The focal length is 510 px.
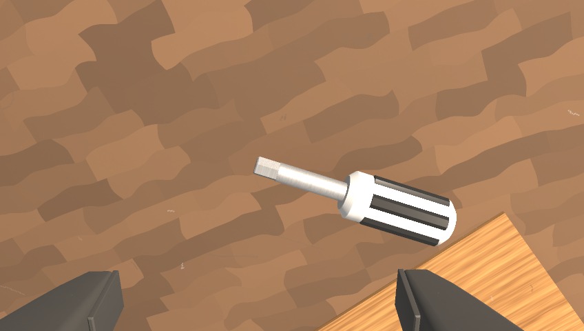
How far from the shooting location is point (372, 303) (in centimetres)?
25.7

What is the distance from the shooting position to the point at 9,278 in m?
0.255

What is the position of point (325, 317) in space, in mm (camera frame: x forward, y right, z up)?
(263, 17, -79)

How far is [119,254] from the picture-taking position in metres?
0.249

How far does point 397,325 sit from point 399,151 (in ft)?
0.312

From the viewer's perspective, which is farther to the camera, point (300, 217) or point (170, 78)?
point (300, 217)

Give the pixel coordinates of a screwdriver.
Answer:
(374,201)

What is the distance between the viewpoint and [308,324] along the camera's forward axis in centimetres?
26.4

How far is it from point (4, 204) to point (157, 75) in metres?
0.099

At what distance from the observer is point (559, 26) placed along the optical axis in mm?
209

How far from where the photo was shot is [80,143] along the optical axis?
228mm

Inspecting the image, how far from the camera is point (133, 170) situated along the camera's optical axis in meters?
0.233

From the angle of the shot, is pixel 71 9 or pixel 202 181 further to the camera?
pixel 202 181

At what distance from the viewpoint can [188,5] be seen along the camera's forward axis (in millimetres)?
206

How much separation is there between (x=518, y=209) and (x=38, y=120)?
0.224 metres

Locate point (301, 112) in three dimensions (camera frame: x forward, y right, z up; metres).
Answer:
(0.223, 0.004, 0.023)

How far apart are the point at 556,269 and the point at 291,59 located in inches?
6.58

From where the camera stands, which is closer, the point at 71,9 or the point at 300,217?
the point at 71,9
